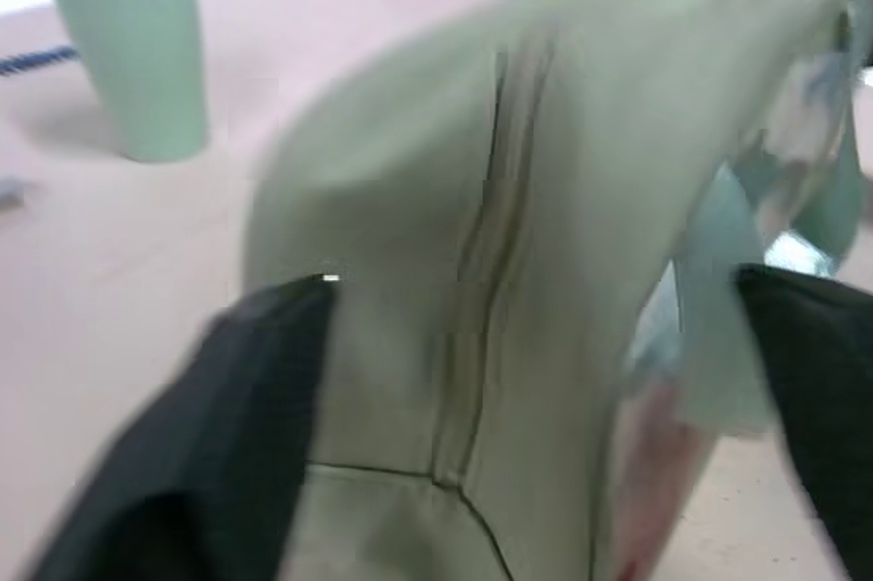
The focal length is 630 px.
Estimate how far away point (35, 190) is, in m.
0.346
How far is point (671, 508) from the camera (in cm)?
16.0
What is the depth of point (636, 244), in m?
0.095
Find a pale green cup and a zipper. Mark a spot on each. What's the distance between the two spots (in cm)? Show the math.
Pale green cup: at (126, 5), depth ≈ 31.7 cm
Zipper: at (488, 252), depth ≈ 11.4 cm
Gap in the image plane ≈ 22.3 cm
Depth gap = 31.7 - 11.4 = 20.3 cm
Straight-line distance = √(gap in the image plane² + depth gap²) = √(22.3² + 20.3²) = 30.2 cm
